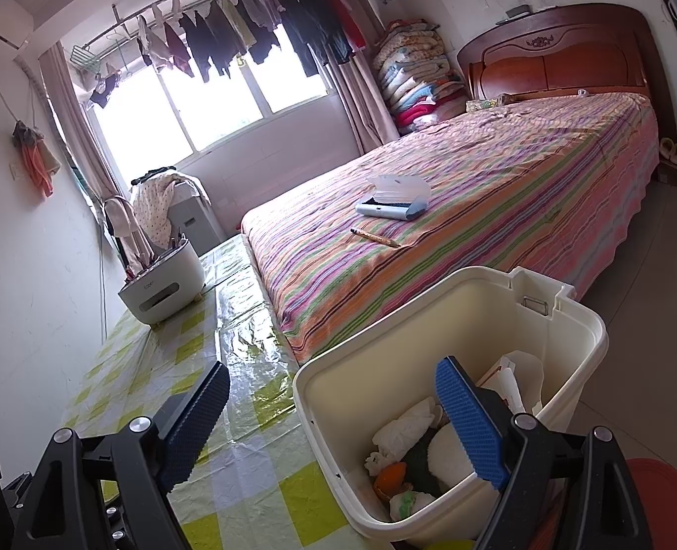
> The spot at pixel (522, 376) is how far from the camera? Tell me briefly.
Close to 21 cm.
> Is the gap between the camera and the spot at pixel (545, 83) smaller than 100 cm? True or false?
false
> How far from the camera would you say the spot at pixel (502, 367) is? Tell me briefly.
22 cm from the camera.
